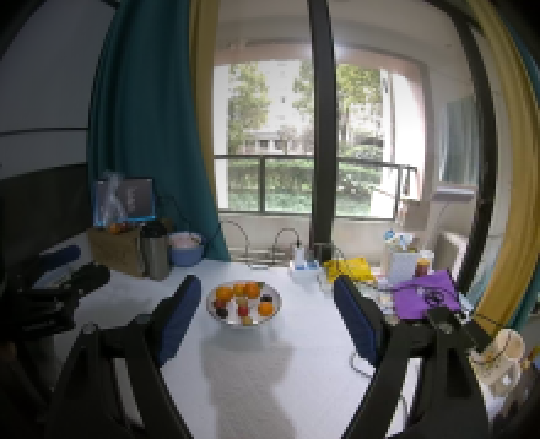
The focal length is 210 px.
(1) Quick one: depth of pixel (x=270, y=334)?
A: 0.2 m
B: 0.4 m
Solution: B: 0.4 m
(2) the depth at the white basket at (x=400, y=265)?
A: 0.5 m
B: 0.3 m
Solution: A: 0.5 m
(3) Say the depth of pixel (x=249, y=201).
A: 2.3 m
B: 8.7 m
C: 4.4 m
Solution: A: 2.3 m
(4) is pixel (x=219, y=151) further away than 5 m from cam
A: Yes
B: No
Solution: B: No
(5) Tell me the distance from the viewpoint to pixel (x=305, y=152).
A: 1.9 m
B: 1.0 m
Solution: A: 1.9 m
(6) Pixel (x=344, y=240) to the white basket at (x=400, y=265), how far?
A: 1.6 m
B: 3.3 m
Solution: A: 1.6 m
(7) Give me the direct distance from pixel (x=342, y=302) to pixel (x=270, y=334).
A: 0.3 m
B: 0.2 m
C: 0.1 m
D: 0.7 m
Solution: A: 0.3 m
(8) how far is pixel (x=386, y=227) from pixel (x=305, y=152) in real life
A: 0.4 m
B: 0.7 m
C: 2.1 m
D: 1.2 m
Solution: D: 1.2 m
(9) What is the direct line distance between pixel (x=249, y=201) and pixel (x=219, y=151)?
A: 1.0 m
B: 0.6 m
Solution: B: 0.6 m
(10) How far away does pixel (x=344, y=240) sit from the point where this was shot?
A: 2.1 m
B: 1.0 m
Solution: A: 2.1 m
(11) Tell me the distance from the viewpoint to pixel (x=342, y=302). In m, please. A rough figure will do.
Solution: 0.1 m
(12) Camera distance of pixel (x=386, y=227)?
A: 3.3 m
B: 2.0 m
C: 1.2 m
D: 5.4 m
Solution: B: 2.0 m
